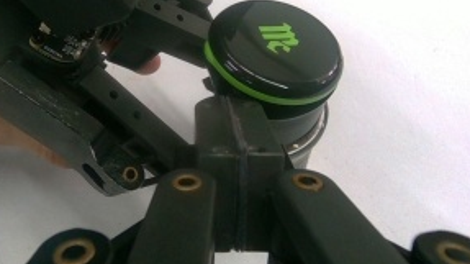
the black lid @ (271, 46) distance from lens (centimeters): 10.7
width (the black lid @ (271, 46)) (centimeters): 4.0
